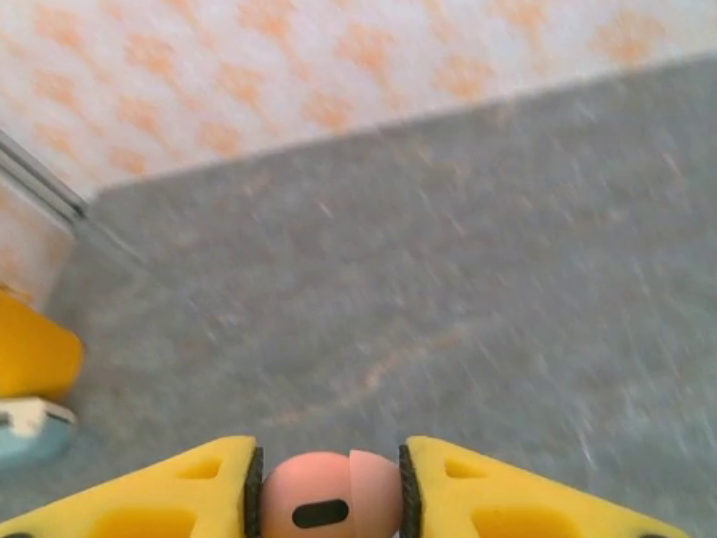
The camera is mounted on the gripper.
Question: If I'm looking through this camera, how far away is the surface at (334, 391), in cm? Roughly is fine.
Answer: 50 centimetres or so.

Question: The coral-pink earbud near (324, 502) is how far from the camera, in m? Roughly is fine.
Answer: 0.09 metres.

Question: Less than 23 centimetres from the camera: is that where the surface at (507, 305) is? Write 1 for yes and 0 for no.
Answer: 0

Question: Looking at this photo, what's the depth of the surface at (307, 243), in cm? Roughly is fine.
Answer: It's roughly 60 centimetres from the lens.

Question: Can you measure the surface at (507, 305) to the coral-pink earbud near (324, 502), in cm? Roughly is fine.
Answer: Roughly 40 centimetres in a straight line.

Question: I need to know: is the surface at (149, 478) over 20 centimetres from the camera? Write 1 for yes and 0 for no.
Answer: 0

